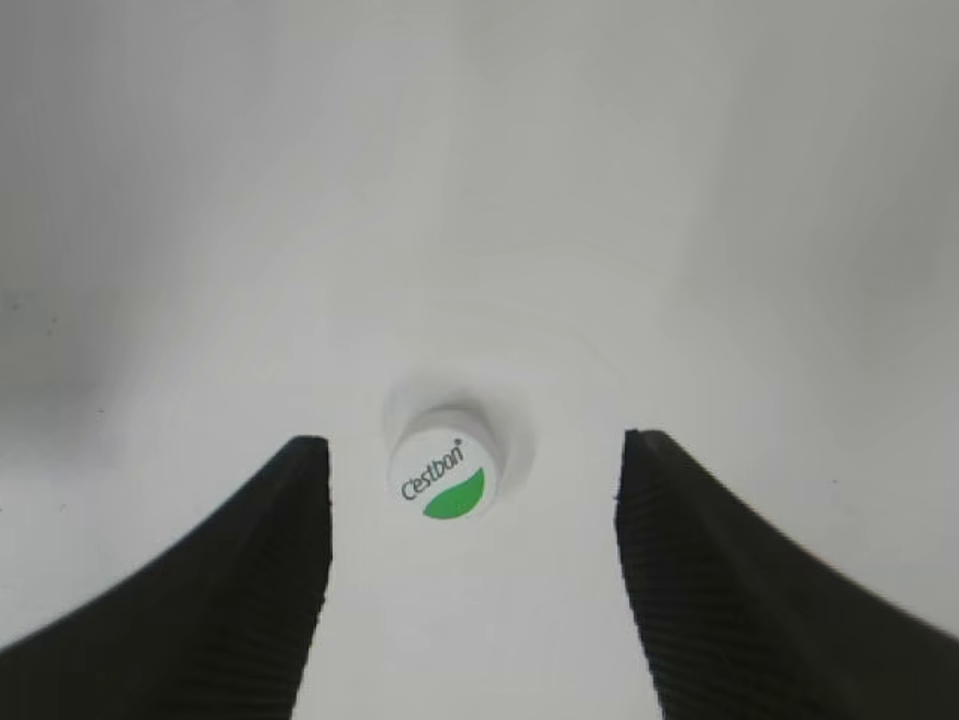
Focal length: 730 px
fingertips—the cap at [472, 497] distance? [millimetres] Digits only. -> 81
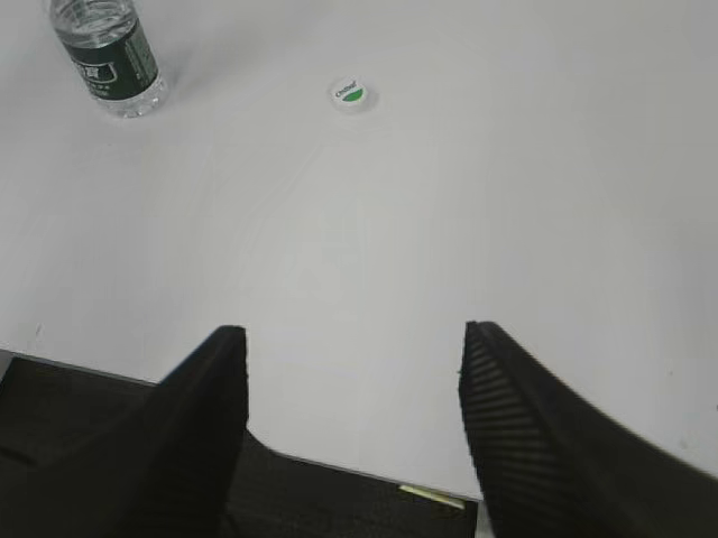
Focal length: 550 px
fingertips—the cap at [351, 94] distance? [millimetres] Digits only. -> 368
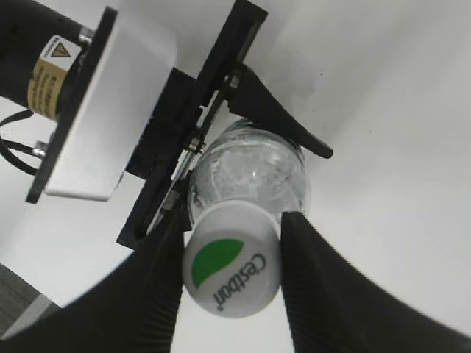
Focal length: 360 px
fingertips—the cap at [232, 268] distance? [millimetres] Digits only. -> 30
